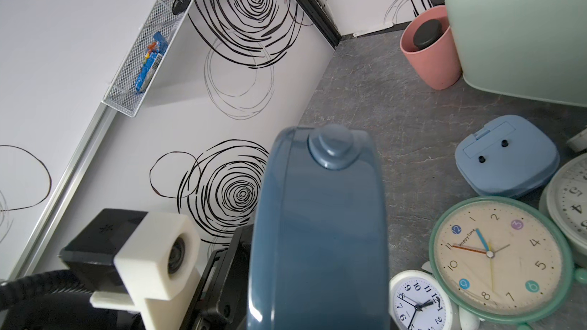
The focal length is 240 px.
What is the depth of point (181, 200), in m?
0.649
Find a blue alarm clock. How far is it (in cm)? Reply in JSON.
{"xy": [507, 157], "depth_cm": 29.0}
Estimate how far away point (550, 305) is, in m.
0.216
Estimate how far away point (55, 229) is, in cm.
51.7
